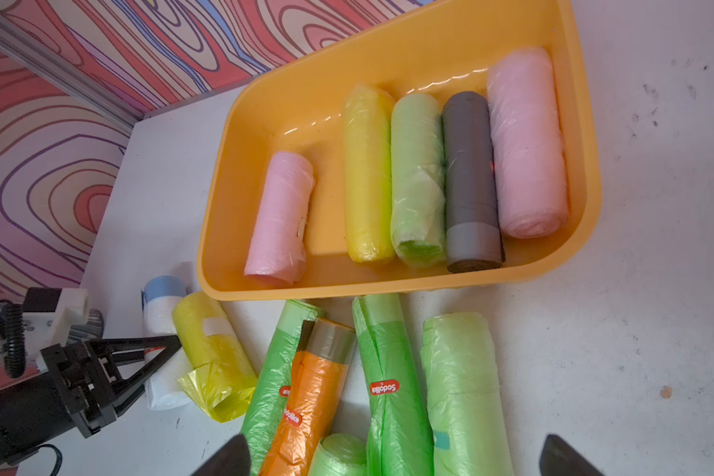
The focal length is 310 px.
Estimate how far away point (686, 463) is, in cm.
19.6
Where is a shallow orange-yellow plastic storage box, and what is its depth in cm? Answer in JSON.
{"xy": [432, 52], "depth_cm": 31.6}
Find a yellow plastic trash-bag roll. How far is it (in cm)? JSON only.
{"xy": [219, 384], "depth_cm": 30.2}
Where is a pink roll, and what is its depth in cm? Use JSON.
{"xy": [527, 143], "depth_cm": 24.2}
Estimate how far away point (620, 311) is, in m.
0.230
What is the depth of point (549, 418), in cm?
23.0
